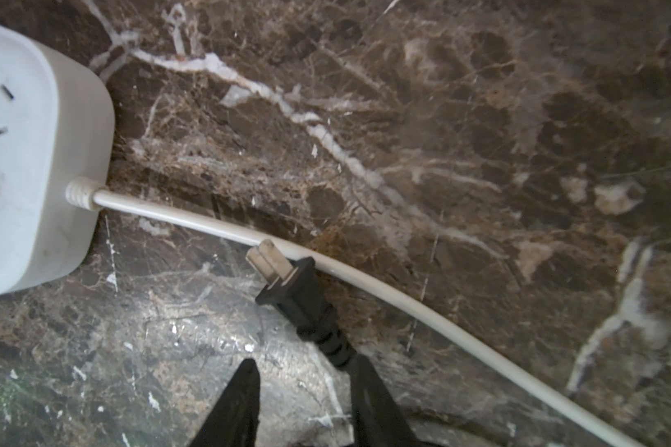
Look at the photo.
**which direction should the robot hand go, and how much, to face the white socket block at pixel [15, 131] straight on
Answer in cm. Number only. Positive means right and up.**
-10.8, 6.9

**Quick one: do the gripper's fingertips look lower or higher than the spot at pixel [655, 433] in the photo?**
higher

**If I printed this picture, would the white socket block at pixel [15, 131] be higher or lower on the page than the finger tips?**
higher

